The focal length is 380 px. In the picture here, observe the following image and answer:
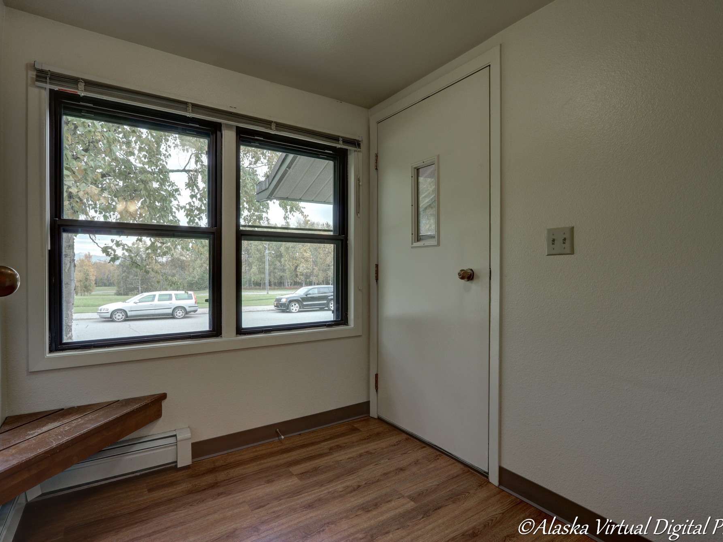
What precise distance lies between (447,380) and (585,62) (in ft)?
5.73

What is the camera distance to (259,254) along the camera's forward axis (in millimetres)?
2536

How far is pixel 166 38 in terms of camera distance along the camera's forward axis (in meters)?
2.03

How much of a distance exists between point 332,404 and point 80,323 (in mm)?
1622

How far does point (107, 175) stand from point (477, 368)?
7.38 feet

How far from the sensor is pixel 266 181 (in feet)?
8.42

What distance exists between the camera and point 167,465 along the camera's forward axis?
6.96 feet

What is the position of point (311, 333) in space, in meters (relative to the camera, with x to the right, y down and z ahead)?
(-0.35, 0.43, 2.65)

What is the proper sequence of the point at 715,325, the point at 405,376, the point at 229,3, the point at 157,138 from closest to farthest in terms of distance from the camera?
the point at 715,325, the point at 229,3, the point at 157,138, the point at 405,376

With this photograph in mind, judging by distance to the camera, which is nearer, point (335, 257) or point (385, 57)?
point (385, 57)

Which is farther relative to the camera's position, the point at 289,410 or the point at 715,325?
the point at 289,410

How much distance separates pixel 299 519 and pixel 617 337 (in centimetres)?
158

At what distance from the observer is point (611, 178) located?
157 cm

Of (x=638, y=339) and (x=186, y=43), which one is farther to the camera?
(x=186, y=43)

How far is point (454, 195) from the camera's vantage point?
226 cm

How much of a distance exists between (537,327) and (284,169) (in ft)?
6.12

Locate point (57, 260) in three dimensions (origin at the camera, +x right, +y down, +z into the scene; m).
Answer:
(-1.53, -0.05, 1.93)

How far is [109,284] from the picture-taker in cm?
207

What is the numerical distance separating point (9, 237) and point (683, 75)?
9.40 feet

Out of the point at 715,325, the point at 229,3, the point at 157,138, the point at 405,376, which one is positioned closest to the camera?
the point at 715,325

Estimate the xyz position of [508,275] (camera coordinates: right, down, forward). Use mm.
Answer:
(749, 25, 1967)

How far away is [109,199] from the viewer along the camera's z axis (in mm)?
2047

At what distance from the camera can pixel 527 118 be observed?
1.88m
